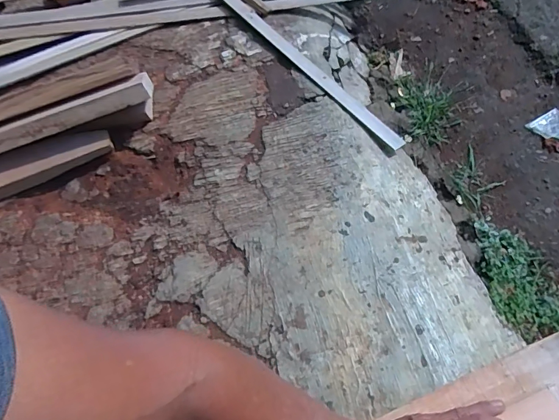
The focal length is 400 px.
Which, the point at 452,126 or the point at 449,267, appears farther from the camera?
the point at 452,126

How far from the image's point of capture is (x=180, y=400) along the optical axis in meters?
0.263

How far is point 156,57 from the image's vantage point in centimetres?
87.6

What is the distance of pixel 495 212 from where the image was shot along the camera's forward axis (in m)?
0.711

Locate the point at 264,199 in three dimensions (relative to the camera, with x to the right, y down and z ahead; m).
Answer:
(-0.021, -0.018, 0.667)

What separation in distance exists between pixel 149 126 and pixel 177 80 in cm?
12.4

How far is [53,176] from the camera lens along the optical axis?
754 mm

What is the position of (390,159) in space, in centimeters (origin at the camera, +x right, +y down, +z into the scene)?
(20.2, -9.3, 70.2)

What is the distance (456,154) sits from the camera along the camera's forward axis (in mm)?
779

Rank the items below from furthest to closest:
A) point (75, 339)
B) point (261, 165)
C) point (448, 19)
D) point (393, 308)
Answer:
point (448, 19), point (261, 165), point (393, 308), point (75, 339)

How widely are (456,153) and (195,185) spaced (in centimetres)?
51.2

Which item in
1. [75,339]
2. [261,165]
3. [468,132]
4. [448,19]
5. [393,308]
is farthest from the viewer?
[448,19]

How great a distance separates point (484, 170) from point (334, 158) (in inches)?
12.52

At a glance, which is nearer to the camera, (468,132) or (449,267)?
(449,267)

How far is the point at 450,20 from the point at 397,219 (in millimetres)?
648

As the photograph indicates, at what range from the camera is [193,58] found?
0.857 m

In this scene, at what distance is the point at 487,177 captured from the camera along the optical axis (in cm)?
74.7

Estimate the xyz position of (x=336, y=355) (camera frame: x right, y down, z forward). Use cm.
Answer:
(7.8, 19.3, 54.1)

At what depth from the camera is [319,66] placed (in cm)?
82.2

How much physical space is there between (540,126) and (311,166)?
19.91 inches

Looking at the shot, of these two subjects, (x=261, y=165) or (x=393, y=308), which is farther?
(x=261, y=165)

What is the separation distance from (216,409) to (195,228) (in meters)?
0.417

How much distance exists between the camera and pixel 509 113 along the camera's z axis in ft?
2.656
